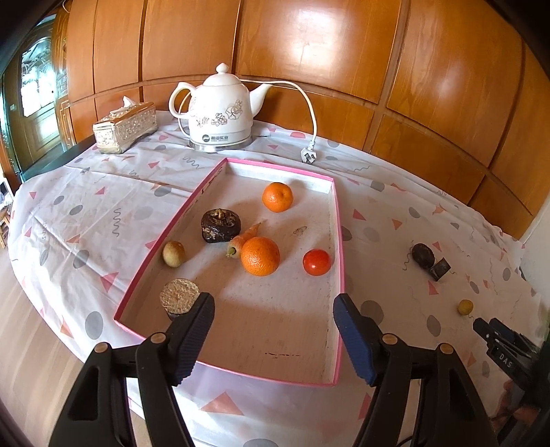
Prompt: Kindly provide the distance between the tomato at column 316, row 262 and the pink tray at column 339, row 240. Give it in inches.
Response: 1.5 inches

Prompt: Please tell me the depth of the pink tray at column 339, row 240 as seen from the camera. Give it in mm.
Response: 226 millimetres

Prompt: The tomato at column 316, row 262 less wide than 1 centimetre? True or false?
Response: false

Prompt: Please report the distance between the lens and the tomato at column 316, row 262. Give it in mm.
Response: 209 millimetres

